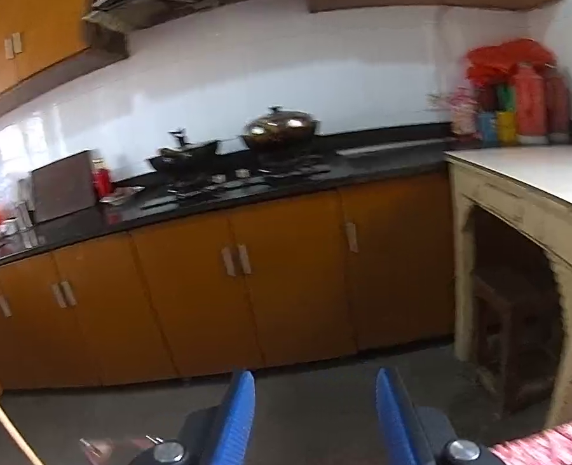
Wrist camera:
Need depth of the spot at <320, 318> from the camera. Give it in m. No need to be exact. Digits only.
1.4
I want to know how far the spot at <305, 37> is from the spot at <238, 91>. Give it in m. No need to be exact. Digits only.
0.4
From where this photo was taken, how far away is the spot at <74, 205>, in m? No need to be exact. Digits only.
1.8
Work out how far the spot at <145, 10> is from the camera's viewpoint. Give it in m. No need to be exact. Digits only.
1.4
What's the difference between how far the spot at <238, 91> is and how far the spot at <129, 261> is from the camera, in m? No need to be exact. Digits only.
0.4
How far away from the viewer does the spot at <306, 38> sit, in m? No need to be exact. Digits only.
1.6
